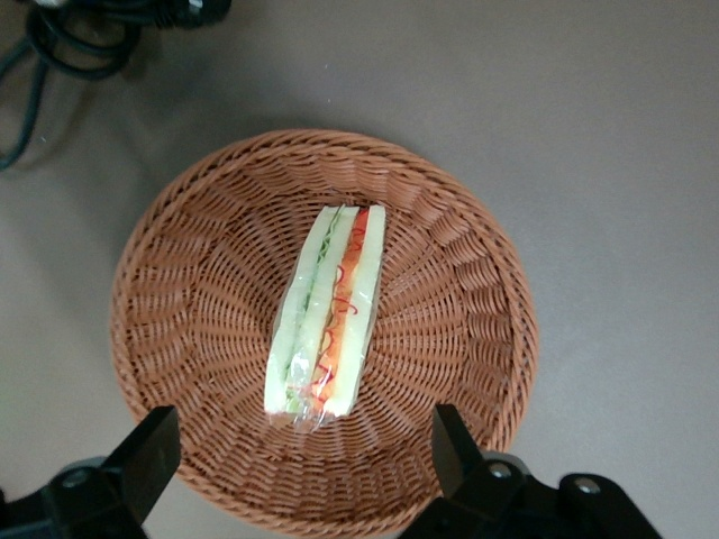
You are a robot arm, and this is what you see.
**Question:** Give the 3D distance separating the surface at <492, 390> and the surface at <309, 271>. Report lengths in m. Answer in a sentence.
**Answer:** Taking depth into account, the surface at <492, 390> and the surface at <309, 271> are 0.155m apart.

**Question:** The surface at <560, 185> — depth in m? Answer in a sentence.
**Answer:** The surface at <560, 185> lies at roughly 0.316m from the camera.

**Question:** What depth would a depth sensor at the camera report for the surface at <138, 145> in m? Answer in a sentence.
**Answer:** Along the camera's viewing axis, the surface at <138, 145> is 0.334m out.

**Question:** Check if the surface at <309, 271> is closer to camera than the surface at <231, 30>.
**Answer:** Yes.

